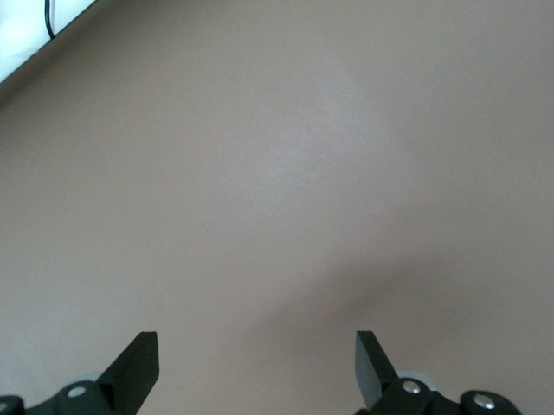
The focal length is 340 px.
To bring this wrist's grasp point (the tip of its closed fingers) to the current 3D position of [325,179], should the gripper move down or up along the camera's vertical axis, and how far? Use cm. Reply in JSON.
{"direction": "up", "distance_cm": 9.9}

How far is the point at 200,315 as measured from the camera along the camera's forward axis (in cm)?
40.7

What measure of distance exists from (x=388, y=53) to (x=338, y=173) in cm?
14.5

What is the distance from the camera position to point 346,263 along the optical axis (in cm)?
38.0

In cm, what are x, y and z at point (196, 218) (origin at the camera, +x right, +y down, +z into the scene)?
(-10.3, 0.9, 41.3)

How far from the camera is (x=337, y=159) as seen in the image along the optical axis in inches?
15.14

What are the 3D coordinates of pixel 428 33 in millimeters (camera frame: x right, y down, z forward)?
(162, -195, 364)

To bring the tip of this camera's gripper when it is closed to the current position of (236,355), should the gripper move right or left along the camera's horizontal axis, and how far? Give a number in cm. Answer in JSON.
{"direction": "left", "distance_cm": 4.1}

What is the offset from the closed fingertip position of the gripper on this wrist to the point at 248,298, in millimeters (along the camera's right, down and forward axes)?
(-27, 41, 233)

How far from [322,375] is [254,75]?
1.186 ft

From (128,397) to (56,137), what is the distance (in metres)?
0.442

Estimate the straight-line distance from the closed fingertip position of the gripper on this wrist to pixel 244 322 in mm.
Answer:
246

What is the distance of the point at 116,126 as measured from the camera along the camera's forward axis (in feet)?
1.426

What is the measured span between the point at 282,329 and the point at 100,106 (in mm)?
368

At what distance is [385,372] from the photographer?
0.381 ft

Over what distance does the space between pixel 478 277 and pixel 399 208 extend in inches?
4.35

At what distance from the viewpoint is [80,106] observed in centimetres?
44.3

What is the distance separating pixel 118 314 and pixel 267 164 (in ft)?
0.884

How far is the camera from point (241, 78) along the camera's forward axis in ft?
1.334

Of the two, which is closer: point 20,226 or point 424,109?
point 424,109

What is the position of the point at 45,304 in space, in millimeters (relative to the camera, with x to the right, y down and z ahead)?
(-312, 125, 443)

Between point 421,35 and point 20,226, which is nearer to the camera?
point 421,35

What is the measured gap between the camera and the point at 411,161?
1.212 feet

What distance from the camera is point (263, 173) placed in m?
0.400
